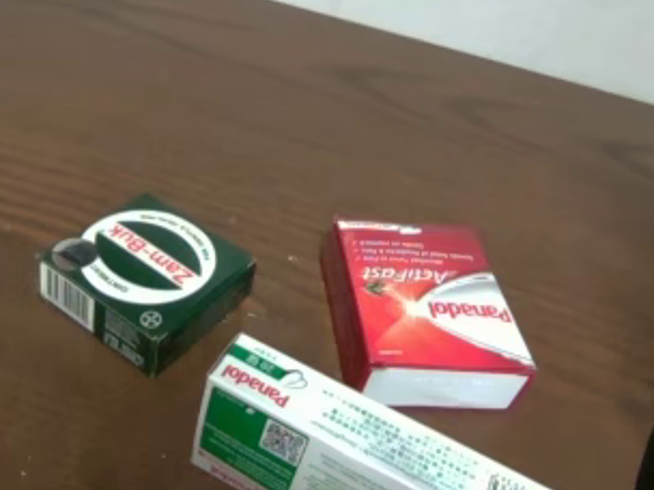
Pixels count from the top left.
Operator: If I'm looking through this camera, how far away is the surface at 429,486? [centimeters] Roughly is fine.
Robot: It's 21 cm away.
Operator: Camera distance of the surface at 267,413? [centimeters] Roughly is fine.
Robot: Maybe 21 cm.
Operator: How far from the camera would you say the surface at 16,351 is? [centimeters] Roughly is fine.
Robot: The camera is 27 cm from the surface at 16,351.
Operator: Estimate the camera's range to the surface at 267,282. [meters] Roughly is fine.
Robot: Roughly 0.33 m.
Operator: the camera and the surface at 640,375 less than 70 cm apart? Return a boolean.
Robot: true
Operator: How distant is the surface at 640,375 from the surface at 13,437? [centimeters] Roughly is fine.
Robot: Estimated: 28 cm.
